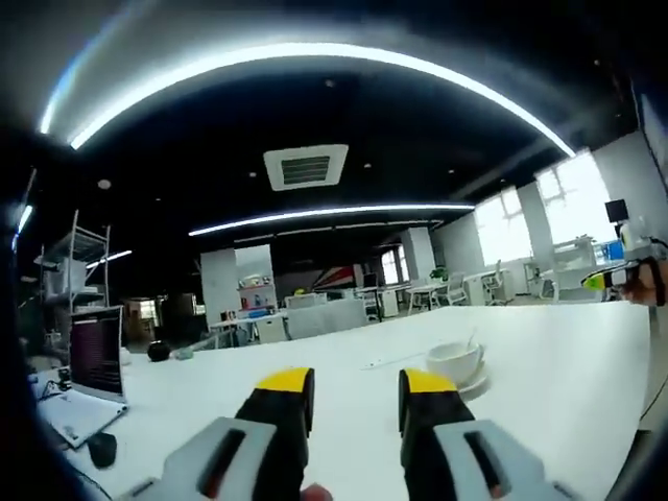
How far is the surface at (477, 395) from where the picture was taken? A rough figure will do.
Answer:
Close to 11 in.
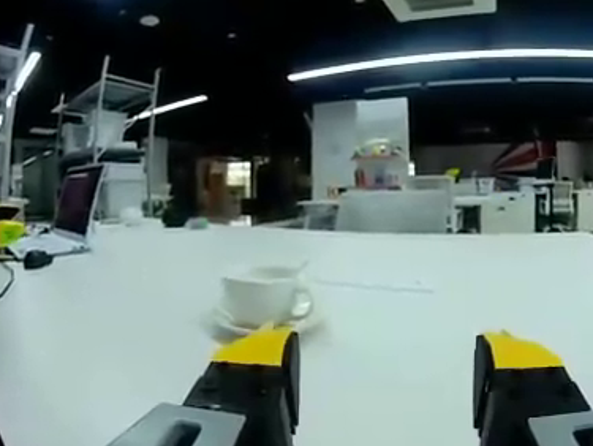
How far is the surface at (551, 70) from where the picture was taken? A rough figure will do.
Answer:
Close to 132 in.
